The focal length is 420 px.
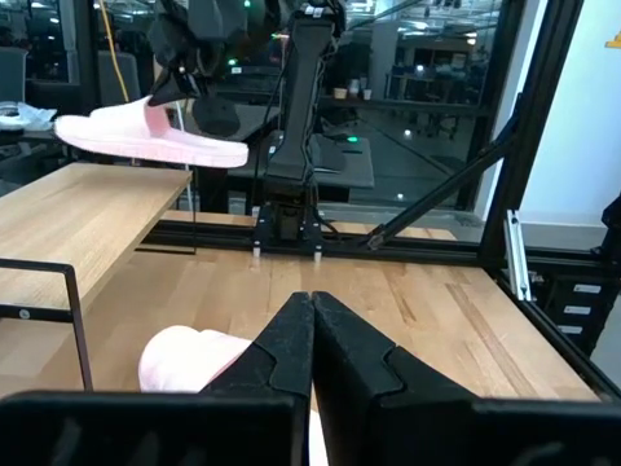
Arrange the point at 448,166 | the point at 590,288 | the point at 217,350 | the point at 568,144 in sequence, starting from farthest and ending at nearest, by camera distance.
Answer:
the point at 448,166, the point at 568,144, the point at 590,288, the point at 217,350

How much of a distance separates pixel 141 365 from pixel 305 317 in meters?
0.383

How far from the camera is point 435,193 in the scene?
2.349 ft

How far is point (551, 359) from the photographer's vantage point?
0.540 meters

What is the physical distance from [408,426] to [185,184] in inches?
23.44

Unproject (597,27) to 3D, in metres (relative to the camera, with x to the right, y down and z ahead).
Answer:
(1.630, -1.174, 2.548)

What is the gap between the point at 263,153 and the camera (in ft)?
3.599

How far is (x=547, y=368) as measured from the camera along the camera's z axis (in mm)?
522

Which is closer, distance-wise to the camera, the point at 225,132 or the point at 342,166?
the point at 225,132

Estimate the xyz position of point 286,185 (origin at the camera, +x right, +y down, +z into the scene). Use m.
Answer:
(-0.041, -0.077, 0.690)

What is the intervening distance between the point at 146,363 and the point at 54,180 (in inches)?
12.26

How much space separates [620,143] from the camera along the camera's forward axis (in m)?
2.830

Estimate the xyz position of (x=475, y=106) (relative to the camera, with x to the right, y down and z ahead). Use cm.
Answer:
(124.7, -96.2, 331.6)

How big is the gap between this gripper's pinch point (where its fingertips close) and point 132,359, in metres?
0.414

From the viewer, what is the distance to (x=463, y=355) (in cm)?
52.8

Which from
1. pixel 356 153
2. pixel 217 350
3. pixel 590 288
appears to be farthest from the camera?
pixel 356 153

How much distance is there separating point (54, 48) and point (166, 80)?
122.31 inches

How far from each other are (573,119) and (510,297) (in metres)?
2.581

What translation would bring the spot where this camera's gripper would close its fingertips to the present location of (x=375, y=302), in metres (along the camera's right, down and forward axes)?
(0.093, 0.081, 0.510)

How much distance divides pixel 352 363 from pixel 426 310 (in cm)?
57.6

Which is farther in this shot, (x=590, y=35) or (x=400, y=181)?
(x=400, y=181)

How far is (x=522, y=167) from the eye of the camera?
2.248 ft

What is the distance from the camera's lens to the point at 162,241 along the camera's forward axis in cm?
73.3

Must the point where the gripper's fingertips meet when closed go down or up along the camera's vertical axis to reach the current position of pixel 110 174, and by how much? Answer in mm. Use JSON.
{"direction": "up", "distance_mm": 108}

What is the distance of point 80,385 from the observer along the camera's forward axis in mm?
409

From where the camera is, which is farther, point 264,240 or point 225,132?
point 264,240

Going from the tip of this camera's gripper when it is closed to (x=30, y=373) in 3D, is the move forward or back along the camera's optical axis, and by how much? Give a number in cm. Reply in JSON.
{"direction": "forward", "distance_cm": 30.3}
